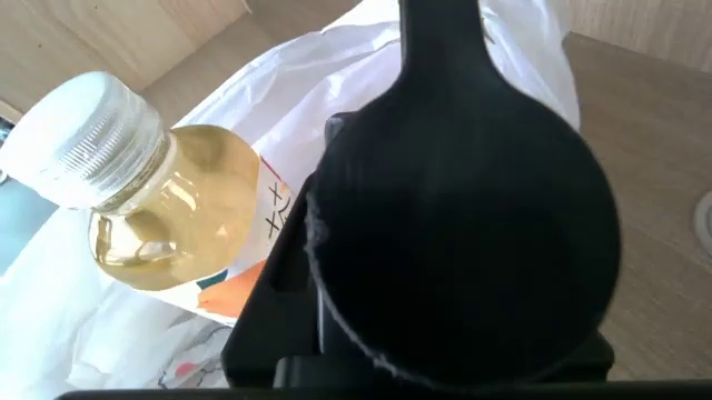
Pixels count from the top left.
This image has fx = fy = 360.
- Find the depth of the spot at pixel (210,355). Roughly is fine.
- 25 centimetres
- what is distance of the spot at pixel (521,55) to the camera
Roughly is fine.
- 13 centimetres
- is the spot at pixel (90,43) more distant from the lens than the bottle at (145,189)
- yes
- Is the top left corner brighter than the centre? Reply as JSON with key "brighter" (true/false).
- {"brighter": true}
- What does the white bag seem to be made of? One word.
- Plastic
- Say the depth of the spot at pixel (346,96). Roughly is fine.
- 25 centimetres
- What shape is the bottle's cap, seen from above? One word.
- Round
